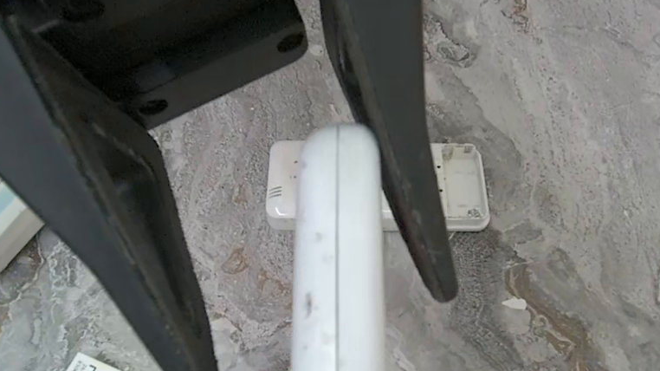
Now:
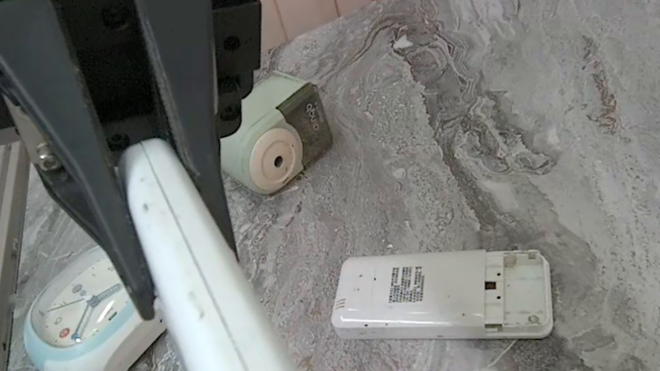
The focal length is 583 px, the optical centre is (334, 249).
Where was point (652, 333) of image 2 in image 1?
[573, 227]
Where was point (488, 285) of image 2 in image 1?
hidden
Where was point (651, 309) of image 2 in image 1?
[571, 206]
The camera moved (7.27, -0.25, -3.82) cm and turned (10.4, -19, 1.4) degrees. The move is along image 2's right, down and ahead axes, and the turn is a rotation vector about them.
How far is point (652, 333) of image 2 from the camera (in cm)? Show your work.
Same point in image 1: (573, 227)
Lens distortion: small
Corrected for the turn = (573, 227) rotated by (-10.4, 19, -1.4) degrees = (851, 332)
Shift in x = 851 - 652 = 199 px
Pixels from centre = 851 - 334 = 517 px
Depth = (focal length * move right - pixels from centre * move ahead) / shift = (583 * 7.27 - 517 * (-3.82)) / 199 = (4238.41 - (-1974.94)) / 199 = 6213.35 / 199 = 31.2 cm
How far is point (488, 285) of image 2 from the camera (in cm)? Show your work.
Same point in image 1: hidden, so can't triangulate
Depth ~ 34.3 cm
